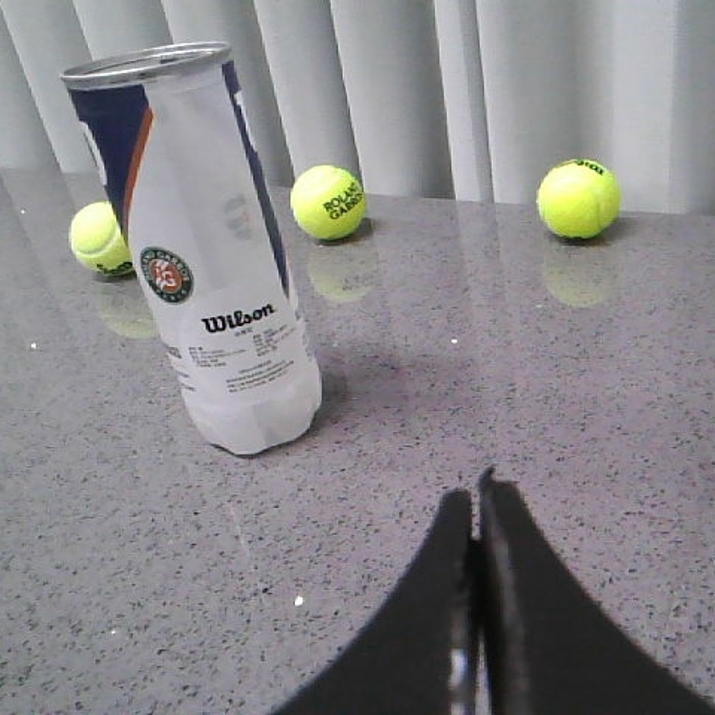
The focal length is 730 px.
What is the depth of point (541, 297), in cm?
54.7
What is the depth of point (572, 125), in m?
0.692
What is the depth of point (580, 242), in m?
0.628
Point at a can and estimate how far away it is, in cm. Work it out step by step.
Pixel: (204, 239)
Endpoints: (137, 270), (276, 220)
Size in pixels = √((276 - 137)² + (270 - 220)²) = 148 px
Actual size ≈ 6.9 cm
Distance = focal length × actual size / size in pixels = 730 × 6.9 / 148 = 34.0 cm
